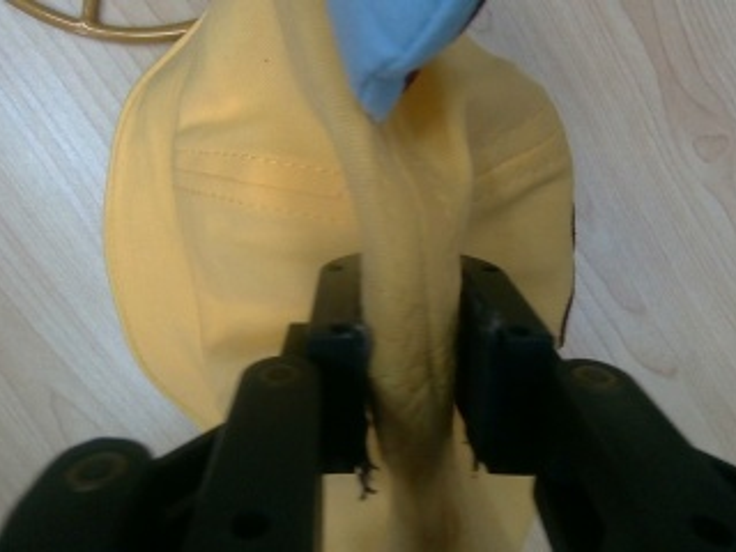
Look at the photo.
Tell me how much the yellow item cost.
I can't tell what it cost from a photo.
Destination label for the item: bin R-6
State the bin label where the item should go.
The item should go to bin R-6.
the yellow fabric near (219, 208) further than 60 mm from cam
yes
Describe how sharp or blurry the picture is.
The picture is fairly soft and low in detail, with the nearest parts at the bottom looking blurry.
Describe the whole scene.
A black two-fingered gripper is pinching a fold of a yellow fabric item that looks like a hat, above a pale wood-grain surface. A piece of light blue material is at the top, and part of a curved gold-coloured object shows in the top left corner.
